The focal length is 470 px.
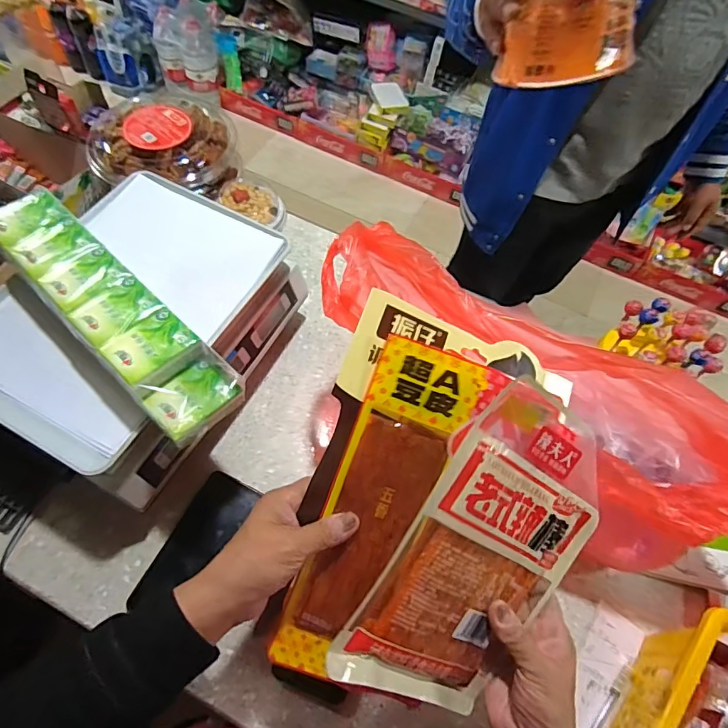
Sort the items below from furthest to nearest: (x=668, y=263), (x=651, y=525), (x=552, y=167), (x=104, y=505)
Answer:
1. (x=668, y=263)
2. (x=552, y=167)
3. (x=104, y=505)
4. (x=651, y=525)

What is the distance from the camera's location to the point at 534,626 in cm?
37.7

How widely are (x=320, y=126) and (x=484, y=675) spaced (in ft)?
7.82

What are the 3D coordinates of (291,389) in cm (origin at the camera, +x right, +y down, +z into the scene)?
(-9.5, 3.4, 59.9)

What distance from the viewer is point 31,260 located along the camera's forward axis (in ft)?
1.43

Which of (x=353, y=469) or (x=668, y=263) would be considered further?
(x=668, y=263)

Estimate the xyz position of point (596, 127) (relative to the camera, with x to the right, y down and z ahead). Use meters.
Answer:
(0.407, -0.415, 0.887)

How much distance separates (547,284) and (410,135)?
3.930 ft

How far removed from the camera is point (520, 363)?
395 millimetres

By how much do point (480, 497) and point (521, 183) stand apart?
2.693 feet

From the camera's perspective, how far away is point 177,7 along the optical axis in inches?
88.93

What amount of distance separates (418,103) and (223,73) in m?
0.96

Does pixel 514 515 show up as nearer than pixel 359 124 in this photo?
Yes

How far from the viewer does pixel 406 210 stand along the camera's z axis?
2.23 meters

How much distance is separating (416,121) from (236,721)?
7.535 feet

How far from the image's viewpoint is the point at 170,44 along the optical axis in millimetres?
2208

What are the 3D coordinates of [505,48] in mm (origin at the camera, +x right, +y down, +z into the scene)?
(144, -322, 515)

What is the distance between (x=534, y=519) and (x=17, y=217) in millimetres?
568

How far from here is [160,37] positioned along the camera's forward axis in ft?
7.33

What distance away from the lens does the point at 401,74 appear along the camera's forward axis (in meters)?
2.28

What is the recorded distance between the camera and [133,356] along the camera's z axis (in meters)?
0.40

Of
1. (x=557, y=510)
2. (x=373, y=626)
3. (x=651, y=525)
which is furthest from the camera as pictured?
(x=651, y=525)

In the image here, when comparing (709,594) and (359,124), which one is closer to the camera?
(709,594)
